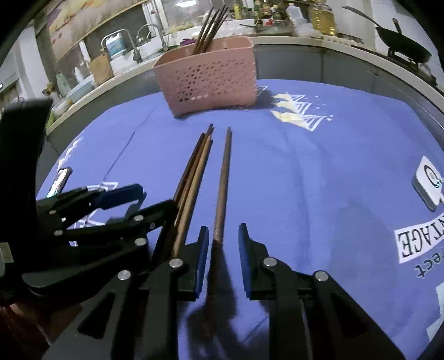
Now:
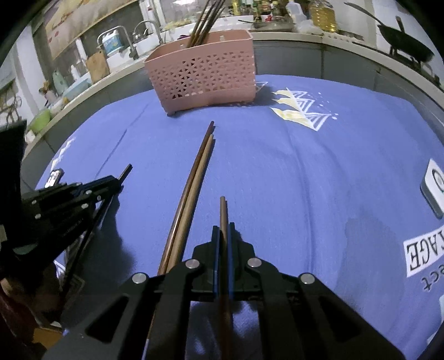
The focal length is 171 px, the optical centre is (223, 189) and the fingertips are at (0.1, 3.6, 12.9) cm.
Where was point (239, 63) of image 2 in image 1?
[241, 69]
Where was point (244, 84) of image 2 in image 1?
[246, 89]
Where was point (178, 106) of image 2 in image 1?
[185, 109]
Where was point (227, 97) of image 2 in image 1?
[230, 101]
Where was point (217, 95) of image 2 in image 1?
[220, 99]
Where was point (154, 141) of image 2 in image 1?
[163, 141]
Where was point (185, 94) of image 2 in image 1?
[191, 98]
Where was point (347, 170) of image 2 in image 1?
[339, 166]
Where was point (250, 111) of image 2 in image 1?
[252, 113]
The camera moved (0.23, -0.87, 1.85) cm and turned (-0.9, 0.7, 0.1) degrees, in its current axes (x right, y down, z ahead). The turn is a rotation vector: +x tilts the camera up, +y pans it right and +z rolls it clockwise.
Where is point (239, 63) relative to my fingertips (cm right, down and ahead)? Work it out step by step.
In image 1: (241, 69)
Lens distortion: too large to triangulate
Depth ≈ 18.7 cm
Right of the camera ≈ 2.1 cm
Down from the camera ≈ -17.4 cm
From the fingertips = (right, down, depth) - fingertips = (2.1, -17.4, 18.7) - (0.1, 3.6, 12.9) = (2.0, -21.0, 5.8) cm
Between the fingers? no
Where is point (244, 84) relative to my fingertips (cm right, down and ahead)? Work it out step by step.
In image 1: (246, 89)
Lens distortion: too large to triangulate
Depth ≈ 21.5 cm
Right of the camera ≈ 3.1 cm
Down from the camera ≈ -15.4 cm
From the fingertips = (right, down, depth) - fingertips = (3.1, -15.4, 21.5) - (0.1, 3.6, 12.9) = (3.0, -19.0, 8.6) cm
Between the fingers? no
